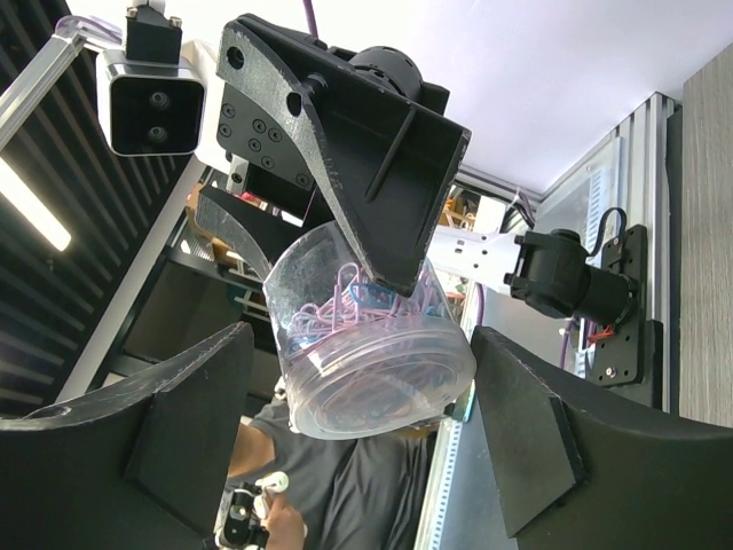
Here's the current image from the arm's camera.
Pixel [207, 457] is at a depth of 10.7 cm.
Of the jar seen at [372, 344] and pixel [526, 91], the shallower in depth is the jar seen at [372, 344].
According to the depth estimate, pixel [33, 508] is 5.6 cm from the camera.
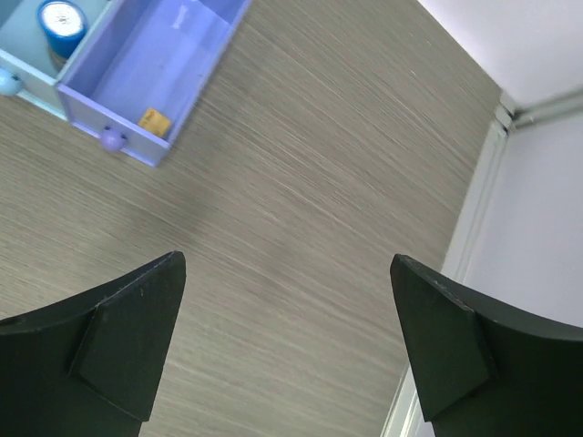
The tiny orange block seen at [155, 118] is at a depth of 30.0 cm.
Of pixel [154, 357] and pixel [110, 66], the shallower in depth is pixel [154, 357].
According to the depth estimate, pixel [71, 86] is 23.4 cm from the camera.
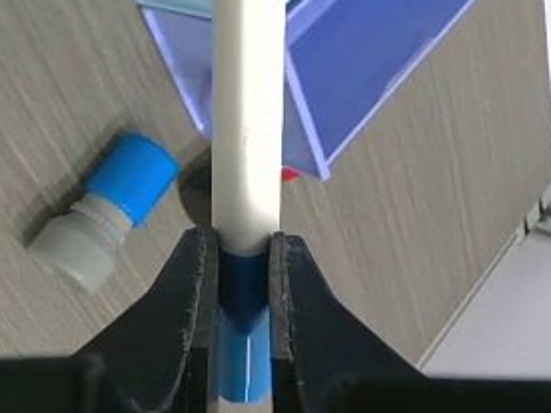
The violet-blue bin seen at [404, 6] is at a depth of 38.7 cm.
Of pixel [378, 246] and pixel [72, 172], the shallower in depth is pixel [72, 172].
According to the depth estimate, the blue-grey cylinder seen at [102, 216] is 30.9 cm from the camera.
